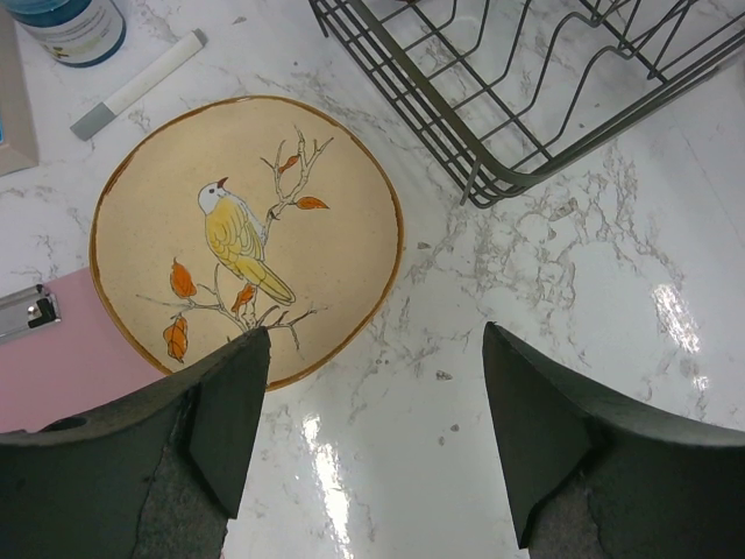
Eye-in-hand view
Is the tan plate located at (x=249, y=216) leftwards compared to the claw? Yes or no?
Yes.

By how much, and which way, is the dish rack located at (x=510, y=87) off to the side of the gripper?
Right 10 centimetres.

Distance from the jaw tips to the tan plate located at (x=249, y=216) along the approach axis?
About 15 centimetres.

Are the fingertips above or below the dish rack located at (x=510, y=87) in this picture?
Below.

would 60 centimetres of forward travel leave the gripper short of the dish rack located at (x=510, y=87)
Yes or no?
No.

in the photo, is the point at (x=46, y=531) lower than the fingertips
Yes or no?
Yes.

